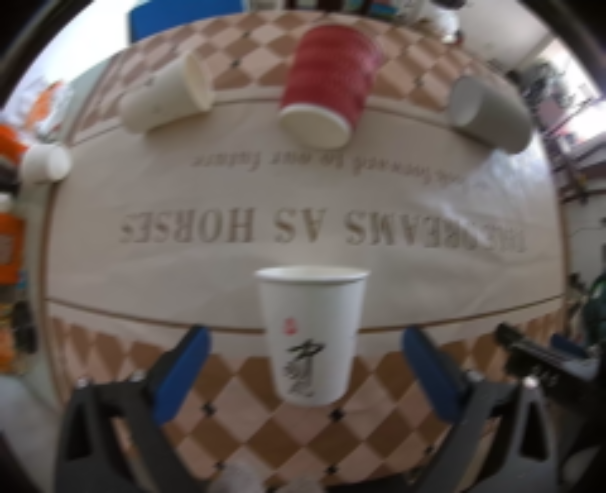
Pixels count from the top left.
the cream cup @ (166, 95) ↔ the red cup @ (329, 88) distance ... 5.8 inches
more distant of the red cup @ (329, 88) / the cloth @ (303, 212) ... the cloth
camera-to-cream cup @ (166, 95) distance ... 5.7 inches
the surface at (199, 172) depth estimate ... 7.7 inches
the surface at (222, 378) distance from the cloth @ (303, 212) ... 6.5 inches
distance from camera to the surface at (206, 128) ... 7.9 inches
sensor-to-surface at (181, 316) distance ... 7.2 inches
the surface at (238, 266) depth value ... 7.5 inches
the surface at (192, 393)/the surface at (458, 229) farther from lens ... the surface at (458, 229)
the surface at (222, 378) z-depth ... 7.1 inches
